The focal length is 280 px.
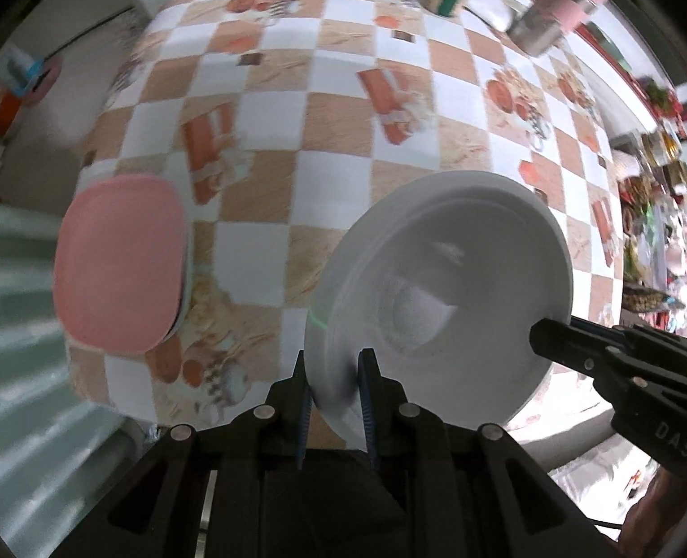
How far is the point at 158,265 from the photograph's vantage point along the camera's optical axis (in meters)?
0.16

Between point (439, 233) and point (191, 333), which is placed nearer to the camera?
point (439, 233)

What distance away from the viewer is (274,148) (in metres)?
0.20

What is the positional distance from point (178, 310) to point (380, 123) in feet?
0.72

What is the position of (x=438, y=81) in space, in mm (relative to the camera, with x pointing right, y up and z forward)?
(100, 205, 219)

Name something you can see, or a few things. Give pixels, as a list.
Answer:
- metal pot [548, 23]

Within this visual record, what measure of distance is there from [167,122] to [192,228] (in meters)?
0.12

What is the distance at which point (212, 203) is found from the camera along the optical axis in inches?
7.80

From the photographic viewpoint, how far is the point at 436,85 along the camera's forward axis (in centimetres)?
21.9

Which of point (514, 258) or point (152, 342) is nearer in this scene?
point (514, 258)

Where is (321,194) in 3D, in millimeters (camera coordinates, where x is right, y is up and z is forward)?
(-17, 66, 208)

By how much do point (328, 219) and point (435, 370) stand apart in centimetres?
13.3

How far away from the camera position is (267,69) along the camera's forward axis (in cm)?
19.9

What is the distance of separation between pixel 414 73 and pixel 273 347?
29.2 cm

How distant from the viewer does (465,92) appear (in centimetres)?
22.3

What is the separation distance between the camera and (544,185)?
0.24 metres

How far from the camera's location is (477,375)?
5.42 inches

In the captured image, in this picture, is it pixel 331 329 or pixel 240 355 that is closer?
pixel 331 329
